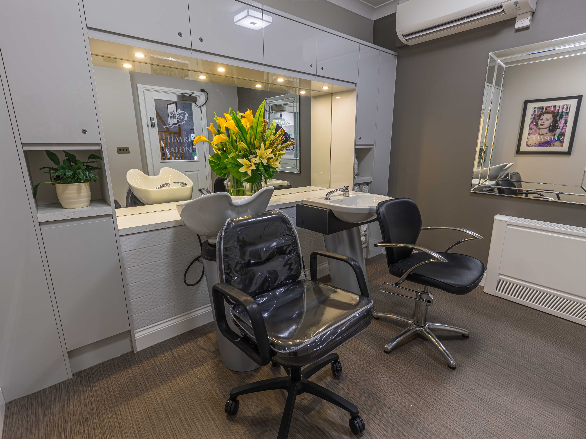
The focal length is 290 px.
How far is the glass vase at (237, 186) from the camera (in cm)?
219.9
